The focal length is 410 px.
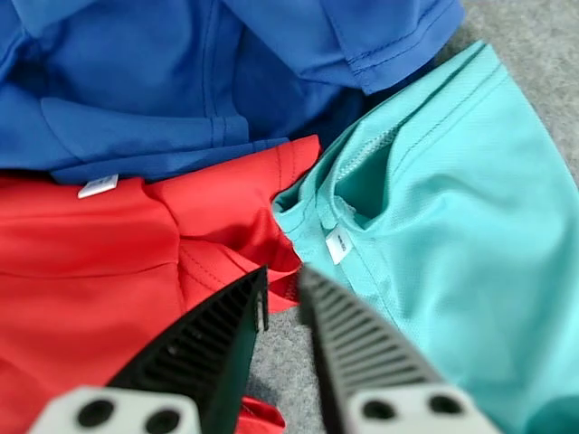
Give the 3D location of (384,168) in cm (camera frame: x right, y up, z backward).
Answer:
(4.3, 2.3, -18.8)

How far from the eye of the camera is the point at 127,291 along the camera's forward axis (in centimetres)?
15.4

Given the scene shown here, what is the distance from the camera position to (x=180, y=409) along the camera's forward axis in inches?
2.86

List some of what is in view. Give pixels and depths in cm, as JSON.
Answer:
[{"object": "blue shirt", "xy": [182, 81], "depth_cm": 18.1}, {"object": "red shirt", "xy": [100, 254], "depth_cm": 16.1}, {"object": "small white label", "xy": [339, 245], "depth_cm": 18.6}]

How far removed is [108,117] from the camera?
16.2 centimetres

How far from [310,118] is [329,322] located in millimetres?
122

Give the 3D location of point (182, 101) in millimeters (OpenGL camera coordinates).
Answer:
(-48, 51, -182)

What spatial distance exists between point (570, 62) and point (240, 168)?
190 millimetres

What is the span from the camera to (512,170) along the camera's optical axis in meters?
0.217

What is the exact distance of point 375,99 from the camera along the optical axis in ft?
0.662

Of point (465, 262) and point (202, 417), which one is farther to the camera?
point (465, 262)

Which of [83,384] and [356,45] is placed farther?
[356,45]

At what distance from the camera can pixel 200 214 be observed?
0.174 m

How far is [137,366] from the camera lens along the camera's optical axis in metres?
0.085

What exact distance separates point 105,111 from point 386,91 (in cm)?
12.7

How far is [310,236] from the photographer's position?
0.580 ft

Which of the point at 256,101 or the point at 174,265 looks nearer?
the point at 174,265

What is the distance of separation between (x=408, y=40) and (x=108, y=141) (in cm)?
13.3
